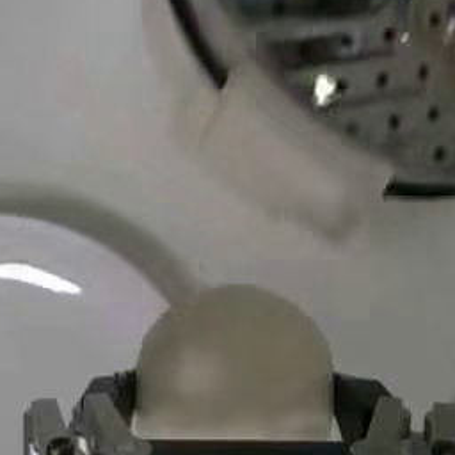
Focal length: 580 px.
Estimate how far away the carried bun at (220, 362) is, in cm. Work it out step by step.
True span ~ 7.5 cm
Edge pixels: (137, 362), (331, 362)
Span in pixels = 331 - 137 = 194 px
Distance from the camera = focal length * true span / span in pixels = 580 * 7.5 / 194 = 22.4 cm
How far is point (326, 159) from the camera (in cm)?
25.3
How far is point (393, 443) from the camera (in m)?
0.16
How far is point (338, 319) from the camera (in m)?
0.47
